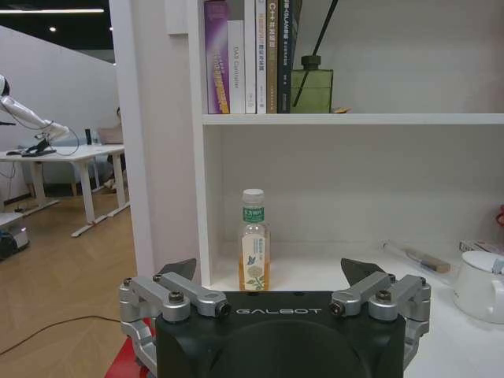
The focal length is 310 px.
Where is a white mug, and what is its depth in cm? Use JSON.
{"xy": [478, 287], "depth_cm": 52.2}
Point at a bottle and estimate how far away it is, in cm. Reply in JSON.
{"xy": [254, 232], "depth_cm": 58.3}
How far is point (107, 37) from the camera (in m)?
5.612
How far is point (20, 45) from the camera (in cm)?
379.4
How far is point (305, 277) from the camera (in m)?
0.677
